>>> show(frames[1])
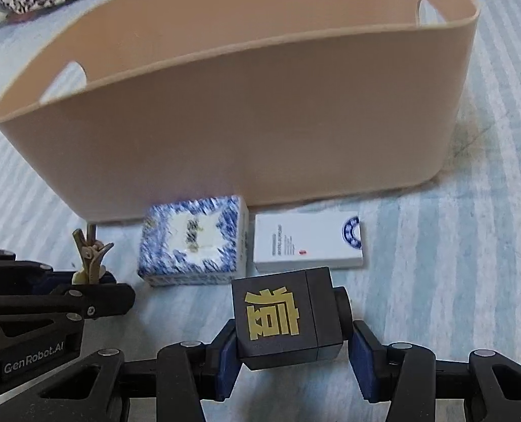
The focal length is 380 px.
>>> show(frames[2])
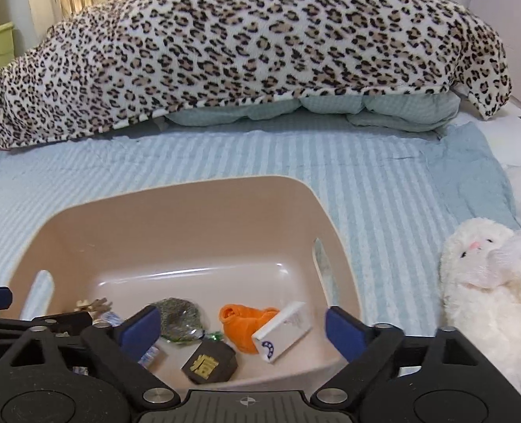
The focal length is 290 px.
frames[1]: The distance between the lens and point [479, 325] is 17 centimeters.
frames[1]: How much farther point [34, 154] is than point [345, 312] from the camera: 7 centimeters.
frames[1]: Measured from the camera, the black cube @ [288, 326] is 12 centimeters away.
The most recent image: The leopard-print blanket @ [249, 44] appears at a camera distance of 48 centimeters.
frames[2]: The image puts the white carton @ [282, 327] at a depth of 25 centimeters.
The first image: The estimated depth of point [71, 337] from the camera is 13 centimeters.
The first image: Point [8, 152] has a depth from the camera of 36 centimeters.
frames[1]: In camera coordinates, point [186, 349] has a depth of 9 centimeters.
